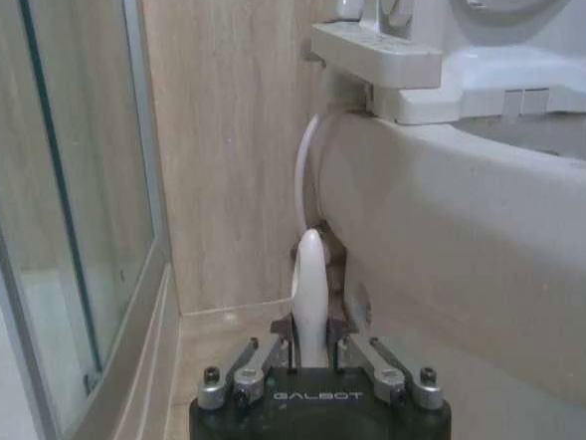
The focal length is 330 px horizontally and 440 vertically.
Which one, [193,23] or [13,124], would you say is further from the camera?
[193,23]

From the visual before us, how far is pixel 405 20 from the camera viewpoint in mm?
469

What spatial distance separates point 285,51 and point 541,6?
1.603 feet

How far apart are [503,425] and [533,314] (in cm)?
13.9

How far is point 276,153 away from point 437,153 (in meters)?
0.509

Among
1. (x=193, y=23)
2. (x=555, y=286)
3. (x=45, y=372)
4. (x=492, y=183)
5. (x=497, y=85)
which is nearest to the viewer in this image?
(x=555, y=286)

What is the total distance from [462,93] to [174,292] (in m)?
0.683

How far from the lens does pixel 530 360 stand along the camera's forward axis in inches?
11.70

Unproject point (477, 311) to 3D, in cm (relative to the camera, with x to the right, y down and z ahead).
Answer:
(18.8, 7.0, 32.5)

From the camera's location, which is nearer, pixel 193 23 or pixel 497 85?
pixel 497 85

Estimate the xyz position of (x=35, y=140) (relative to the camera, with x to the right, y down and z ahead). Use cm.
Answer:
(-25.7, -5.9, 32.6)

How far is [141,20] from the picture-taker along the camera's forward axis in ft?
2.299

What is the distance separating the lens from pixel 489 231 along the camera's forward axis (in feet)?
1.001

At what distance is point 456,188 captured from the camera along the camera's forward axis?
0.326 m

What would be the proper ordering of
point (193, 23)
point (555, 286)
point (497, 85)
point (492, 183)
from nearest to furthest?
point (555, 286) → point (492, 183) → point (497, 85) → point (193, 23)

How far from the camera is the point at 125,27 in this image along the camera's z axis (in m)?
0.671

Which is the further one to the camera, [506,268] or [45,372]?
[45,372]

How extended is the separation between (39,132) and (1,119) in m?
0.028

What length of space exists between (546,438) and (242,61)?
723 millimetres

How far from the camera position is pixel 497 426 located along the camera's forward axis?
1.197 feet

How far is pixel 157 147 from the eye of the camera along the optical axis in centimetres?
75.9

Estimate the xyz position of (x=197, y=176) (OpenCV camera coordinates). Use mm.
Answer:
(-228, -77, 776)

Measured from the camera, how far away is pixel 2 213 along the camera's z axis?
12.44 inches
